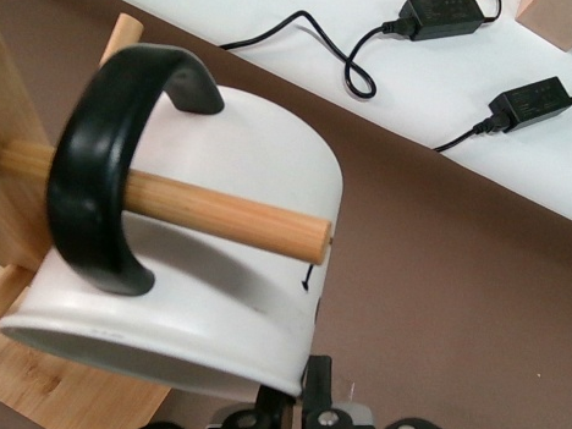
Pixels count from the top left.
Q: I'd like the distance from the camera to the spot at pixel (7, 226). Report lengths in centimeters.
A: roughly 12 centimeters
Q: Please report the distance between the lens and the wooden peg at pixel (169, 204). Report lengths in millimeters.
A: roughly 96 millimeters
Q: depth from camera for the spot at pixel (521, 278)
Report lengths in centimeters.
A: roughly 50 centimeters
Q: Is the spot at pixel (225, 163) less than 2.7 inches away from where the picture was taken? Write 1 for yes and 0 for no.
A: 0
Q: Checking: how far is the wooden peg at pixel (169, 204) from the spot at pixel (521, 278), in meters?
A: roughly 0.49 meters
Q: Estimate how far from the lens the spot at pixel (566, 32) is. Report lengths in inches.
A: roughly 25 inches
